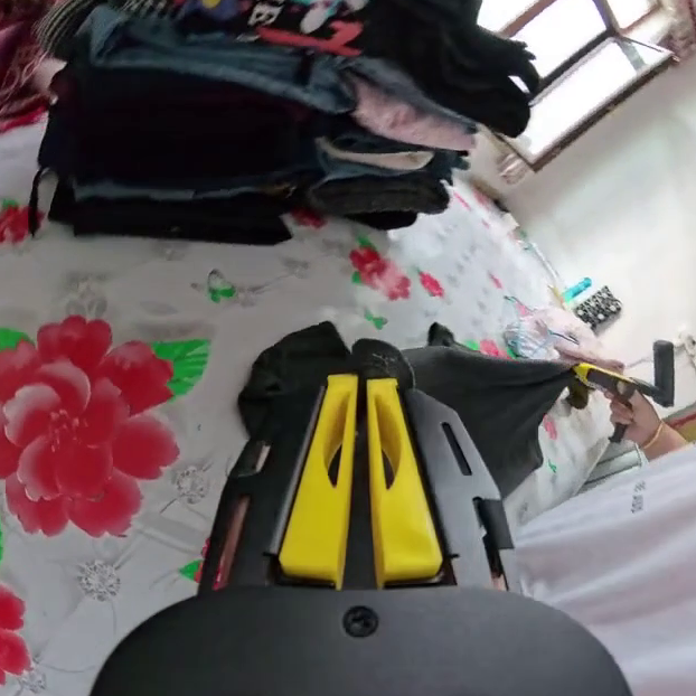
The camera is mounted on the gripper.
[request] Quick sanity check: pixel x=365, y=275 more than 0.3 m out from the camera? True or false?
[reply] True.
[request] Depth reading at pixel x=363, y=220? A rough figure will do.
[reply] Roughly 0.7 m.
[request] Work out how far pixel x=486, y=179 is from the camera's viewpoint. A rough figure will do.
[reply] I'd estimate 2.2 m.
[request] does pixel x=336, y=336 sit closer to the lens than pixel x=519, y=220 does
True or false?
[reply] True.
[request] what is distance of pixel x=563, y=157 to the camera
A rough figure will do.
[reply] About 1.9 m from the camera.
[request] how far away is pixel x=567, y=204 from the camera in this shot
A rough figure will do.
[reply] About 2.0 m.
